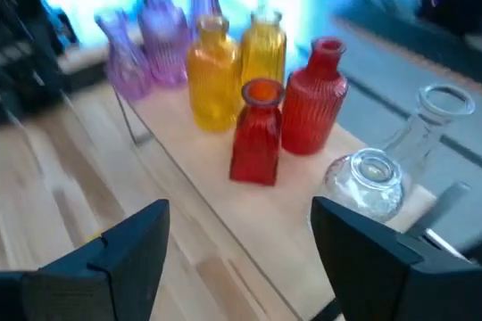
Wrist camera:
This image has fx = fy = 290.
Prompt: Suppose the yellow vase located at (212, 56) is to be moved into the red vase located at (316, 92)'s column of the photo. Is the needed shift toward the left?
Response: No

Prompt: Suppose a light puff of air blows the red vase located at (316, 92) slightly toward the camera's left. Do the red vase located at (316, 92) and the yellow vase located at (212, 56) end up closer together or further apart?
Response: Closer together

